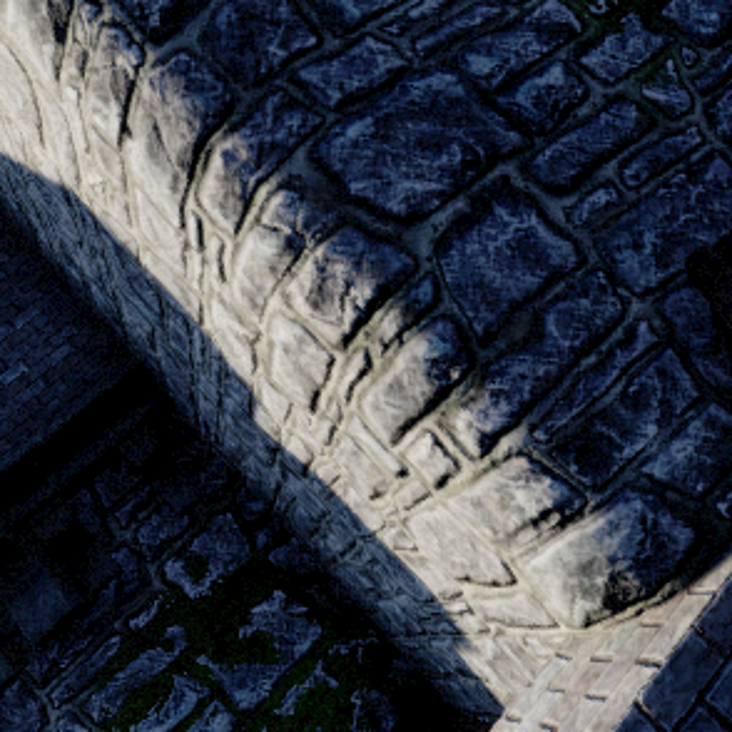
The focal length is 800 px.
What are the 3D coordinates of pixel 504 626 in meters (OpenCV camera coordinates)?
(0.79, 1.50, 4.53)

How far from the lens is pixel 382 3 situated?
3.75 meters

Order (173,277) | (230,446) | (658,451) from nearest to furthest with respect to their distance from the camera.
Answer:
(658,451) < (173,277) < (230,446)

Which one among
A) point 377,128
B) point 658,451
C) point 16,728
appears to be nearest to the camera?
point 658,451

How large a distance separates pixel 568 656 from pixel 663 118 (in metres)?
2.59

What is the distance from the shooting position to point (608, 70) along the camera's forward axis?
12.8ft

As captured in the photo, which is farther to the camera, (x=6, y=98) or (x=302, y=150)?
(x=6, y=98)

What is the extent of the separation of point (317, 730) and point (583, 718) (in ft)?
15.8

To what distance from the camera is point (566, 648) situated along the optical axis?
12.3 ft

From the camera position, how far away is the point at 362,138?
3.49 m

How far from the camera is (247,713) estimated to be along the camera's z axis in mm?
7155

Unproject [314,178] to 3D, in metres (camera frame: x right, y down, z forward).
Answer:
(-0.22, -0.81, 3.49)

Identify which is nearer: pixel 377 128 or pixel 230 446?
pixel 377 128

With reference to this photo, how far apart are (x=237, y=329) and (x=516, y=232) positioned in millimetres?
1760

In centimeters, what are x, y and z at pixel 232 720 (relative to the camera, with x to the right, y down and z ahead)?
(-120, 320, 711)

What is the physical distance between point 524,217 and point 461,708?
5.33 metres

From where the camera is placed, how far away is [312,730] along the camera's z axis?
7211 mm

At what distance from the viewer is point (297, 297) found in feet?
12.1

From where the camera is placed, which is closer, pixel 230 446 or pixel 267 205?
pixel 267 205

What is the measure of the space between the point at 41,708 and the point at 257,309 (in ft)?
18.1

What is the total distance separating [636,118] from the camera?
12.6 ft

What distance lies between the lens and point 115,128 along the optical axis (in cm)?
387

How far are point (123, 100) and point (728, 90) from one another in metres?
2.96
